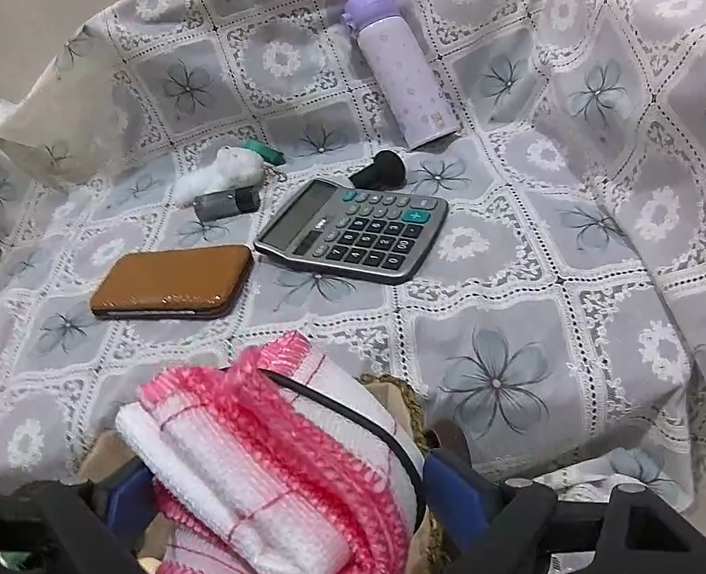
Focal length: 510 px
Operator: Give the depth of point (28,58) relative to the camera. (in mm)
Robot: About 581 millimetres
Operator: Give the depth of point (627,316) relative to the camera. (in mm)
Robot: About 323 millimetres
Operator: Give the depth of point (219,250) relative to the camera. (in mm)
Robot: About 454 millimetres
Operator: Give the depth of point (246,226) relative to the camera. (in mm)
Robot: About 524 millimetres
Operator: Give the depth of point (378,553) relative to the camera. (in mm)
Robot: About 103 millimetres
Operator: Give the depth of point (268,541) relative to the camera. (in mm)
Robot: About 100 millimetres
